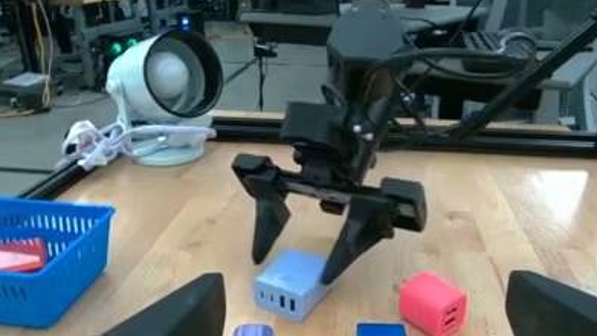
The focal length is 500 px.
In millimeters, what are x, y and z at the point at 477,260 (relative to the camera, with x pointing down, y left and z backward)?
(89, -172, -462)

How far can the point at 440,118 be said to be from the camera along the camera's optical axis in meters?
1.117

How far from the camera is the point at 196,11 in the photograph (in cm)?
440.3

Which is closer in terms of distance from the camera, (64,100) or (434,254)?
(434,254)

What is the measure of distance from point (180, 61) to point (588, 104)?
1.629 metres

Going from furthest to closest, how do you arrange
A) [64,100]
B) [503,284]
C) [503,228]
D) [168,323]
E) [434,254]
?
1. [64,100]
2. [503,228]
3. [434,254]
4. [503,284]
5. [168,323]

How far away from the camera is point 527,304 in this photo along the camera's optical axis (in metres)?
0.094

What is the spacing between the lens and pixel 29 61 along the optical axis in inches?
157.62

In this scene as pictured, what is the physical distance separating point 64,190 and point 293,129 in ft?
1.171

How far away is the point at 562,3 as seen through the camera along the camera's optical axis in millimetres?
1668

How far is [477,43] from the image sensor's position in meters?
1.061

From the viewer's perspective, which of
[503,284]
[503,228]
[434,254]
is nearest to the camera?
[503,284]

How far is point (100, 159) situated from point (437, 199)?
430 millimetres

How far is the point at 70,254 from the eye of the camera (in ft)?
1.265

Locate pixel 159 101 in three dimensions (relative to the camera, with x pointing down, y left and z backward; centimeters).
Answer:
(-8.2, 17.3, -63.2)

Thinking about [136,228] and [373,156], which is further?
[136,228]

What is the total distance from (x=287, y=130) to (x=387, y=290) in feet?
0.526

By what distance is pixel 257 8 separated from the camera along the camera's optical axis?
4.160ft

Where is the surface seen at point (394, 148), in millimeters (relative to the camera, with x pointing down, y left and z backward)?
(-28, -147, -751)

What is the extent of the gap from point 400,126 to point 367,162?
336mm

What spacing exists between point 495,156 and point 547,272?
312mm

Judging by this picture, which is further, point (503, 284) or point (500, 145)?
point (500, 145)

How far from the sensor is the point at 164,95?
2.090ft
